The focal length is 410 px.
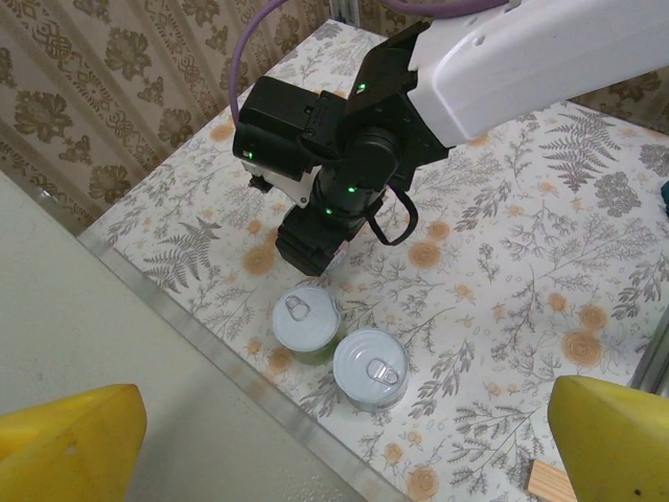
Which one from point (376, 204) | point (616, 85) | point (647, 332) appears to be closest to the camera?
point (376, 204)

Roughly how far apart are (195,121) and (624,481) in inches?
29.56

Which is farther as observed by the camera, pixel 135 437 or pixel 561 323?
pixel 561 323

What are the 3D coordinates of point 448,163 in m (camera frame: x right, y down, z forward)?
(0.161, -0.127, 0.589)

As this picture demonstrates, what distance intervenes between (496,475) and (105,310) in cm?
39.9

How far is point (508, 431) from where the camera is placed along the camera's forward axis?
0.411m

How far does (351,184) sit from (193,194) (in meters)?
0.403

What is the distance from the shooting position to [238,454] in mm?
111

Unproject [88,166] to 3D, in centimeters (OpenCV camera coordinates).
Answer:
(-37.1, -12.6, 60.0)

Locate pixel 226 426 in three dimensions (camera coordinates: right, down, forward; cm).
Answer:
(-3.2, 4.9, 11.5)

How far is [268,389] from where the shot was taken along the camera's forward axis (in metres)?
0.464

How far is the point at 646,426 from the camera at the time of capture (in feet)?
0.221

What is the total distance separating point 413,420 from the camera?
42.9 cm

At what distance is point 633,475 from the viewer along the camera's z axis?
6.9cm

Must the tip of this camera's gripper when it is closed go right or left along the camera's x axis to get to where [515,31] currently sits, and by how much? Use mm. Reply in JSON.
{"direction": "right", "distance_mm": 82}

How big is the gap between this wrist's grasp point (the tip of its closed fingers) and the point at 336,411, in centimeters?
37.8

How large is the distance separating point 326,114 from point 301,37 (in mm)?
593

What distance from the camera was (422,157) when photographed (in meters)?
0.265

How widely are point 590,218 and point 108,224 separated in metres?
0.685

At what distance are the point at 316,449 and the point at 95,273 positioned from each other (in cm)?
35.1

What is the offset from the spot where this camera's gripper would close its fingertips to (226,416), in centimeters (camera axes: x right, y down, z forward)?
(-3.4, 1.3, 2.2)

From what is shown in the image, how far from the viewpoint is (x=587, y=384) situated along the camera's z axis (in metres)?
0.084

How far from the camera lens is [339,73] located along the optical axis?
28.40 inches

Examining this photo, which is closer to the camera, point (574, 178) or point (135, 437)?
point (135, 437)

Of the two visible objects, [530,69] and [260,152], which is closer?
[530,69]

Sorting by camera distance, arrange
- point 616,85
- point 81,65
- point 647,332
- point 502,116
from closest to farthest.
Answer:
point 502,116 < point 647,332 < point 81,65 < point 616,85

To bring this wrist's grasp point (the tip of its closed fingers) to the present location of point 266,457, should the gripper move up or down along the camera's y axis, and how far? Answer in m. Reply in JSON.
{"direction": "down", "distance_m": 0.021}
